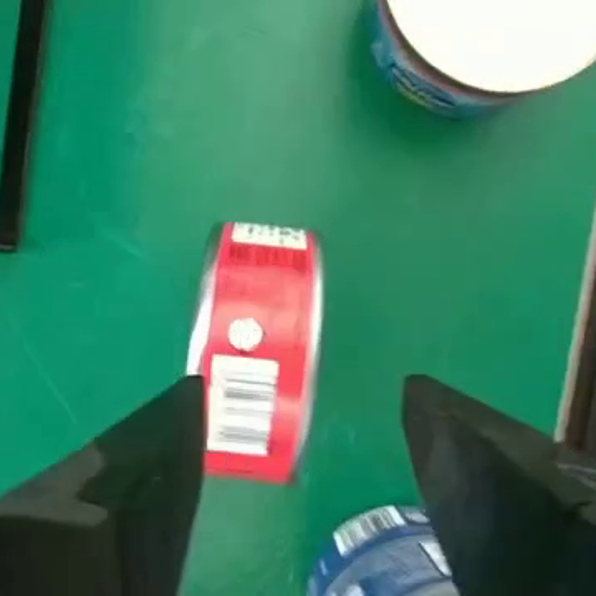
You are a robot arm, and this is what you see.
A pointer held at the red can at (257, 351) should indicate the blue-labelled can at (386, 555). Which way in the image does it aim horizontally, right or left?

Right

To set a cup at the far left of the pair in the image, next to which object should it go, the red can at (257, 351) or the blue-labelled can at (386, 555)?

The red can

